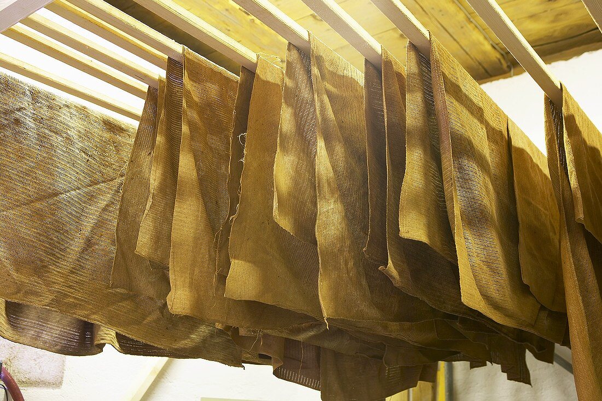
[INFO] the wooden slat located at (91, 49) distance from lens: 3.85 metres
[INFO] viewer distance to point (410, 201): 3.57 metres
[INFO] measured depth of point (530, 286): 4.04 metres
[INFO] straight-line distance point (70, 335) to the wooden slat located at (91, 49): 1.52 metres
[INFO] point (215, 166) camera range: 4.05 metres
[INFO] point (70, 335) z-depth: 4.49 metres
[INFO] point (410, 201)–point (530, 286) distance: 0.87 metres
